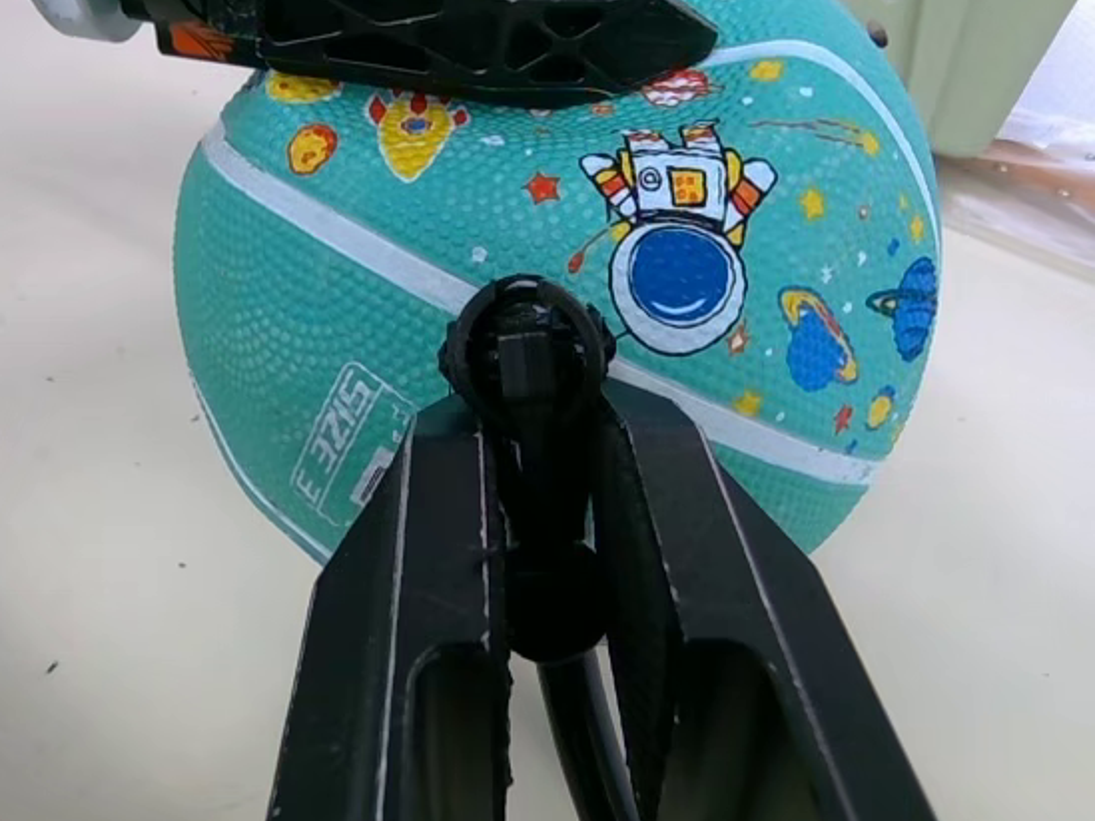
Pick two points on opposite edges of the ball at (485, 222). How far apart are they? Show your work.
Physical size ~ 13.8 cm
Edge pixels: (175, 230), (935, 211)
Size in pixels = sqrt((935 - 175)**2 + (230 - 211)**2) = 760 px
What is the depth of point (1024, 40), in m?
0.361
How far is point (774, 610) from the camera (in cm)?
6.1
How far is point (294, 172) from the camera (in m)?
0.129
